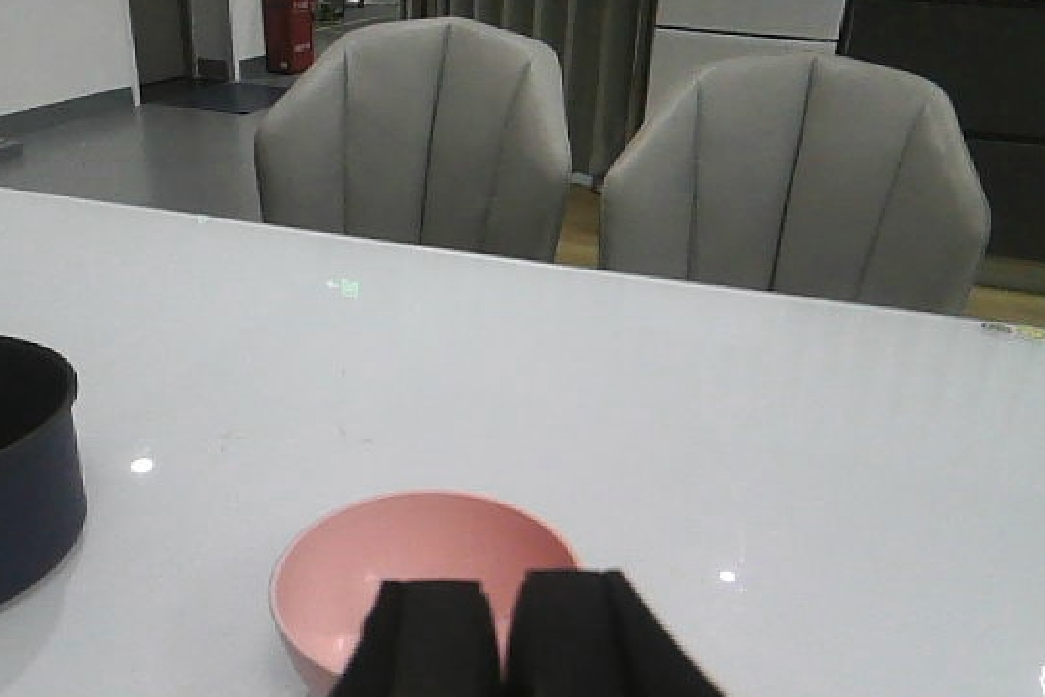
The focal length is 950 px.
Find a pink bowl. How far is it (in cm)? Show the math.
Location: (414, 534)
Edges: (274, 611), (565, 543)
Span in pixels = √((565 − 274)² + (611 − 543)²) = 299 px
Actual span ≈ 13.2 cm
Distance from the camera = focal length × actual span / span in pixels = 950 × 13.2 / 299 = 41.9 cm
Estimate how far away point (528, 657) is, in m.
0.097
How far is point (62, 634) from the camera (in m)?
0.445
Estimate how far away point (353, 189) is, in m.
1.454
